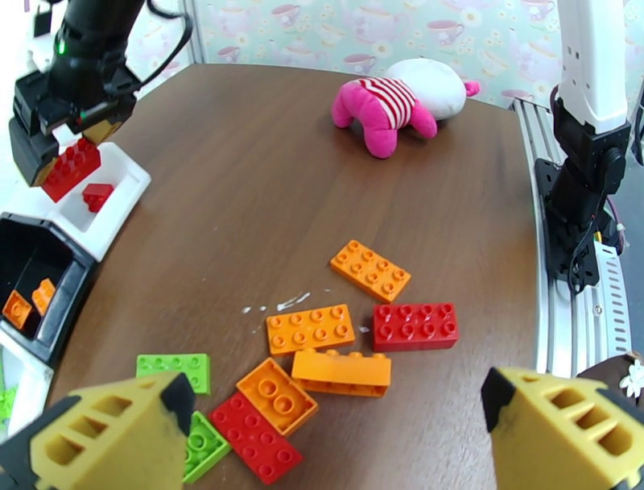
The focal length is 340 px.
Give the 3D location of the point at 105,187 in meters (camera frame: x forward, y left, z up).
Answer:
(0.326, 0.262, 0.056)

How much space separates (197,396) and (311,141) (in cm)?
32.8

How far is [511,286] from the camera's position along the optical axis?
10.90 inches

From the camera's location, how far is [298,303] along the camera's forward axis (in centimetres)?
27.4

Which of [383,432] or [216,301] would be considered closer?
[383,432]

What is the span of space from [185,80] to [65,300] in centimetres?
54.2

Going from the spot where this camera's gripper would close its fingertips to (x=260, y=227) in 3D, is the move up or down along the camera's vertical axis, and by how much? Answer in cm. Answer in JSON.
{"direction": "up", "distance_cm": 5.6}

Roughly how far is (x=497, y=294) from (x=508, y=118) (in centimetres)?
36.1

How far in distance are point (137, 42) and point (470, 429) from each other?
0.817 m

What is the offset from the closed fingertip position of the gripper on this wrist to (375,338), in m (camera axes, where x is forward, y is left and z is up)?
(0.143, -0.032, -0.026)

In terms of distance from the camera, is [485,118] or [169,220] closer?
[169,220]

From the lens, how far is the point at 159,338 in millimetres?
249

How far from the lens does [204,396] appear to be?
0.718ft

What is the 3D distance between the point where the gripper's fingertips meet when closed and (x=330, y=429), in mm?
144

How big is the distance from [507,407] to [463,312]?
0.198 metres

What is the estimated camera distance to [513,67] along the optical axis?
0.503 m

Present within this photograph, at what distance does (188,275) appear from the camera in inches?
11.50

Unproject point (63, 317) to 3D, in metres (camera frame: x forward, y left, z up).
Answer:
(0.221, 0.239, -0.074)

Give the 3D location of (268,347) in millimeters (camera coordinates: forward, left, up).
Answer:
(247, 46, -86)

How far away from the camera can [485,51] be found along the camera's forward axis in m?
0.505

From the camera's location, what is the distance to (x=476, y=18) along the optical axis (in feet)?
1.519

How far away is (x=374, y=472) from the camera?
0.599 ft

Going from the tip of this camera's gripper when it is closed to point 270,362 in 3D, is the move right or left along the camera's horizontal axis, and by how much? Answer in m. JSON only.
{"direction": "left", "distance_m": 0.042}

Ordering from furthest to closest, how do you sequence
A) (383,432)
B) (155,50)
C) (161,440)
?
(155,50), (383,432), (161,440)

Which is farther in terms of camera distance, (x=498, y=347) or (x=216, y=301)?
(x=216, y=301)

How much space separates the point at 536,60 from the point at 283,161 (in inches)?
20.15

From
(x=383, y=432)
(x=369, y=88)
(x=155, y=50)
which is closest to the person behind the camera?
(x=383, y=432)
